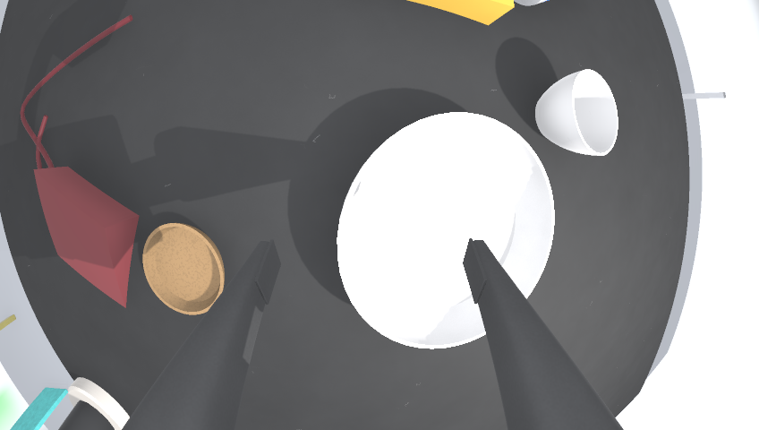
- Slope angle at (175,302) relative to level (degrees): 72°
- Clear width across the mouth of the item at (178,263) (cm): 6 cm
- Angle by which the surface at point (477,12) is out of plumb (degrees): 0°
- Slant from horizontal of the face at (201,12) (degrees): 0°
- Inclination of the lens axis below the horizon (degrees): 74°
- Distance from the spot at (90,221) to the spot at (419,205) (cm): 20 cm
